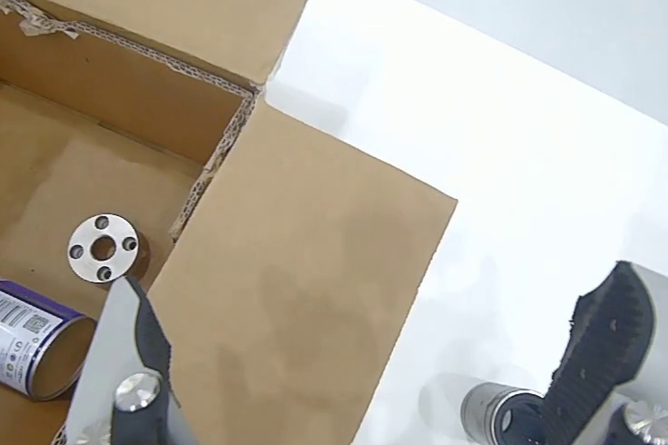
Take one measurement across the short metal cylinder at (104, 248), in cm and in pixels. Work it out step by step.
True size ≈ 6.5 cm
Opposite edges: (67, 257), (145, 239)
Size in the image = sqrt((145 - 67)^2 + (257 - 239)^2) = 80 px
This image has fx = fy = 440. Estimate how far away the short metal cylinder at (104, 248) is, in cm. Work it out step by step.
Depth = focal length * true size / size in the image = 440 * 6.5 / 80 = 35.8 cm
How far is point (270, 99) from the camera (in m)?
0.407
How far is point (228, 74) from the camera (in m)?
0.234
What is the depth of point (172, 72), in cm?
24.3
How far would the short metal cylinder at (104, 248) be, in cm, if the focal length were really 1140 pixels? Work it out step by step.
Depth = focal length * true size / size in the image = 1140 * 6.5 / 80 = 92.6 cm
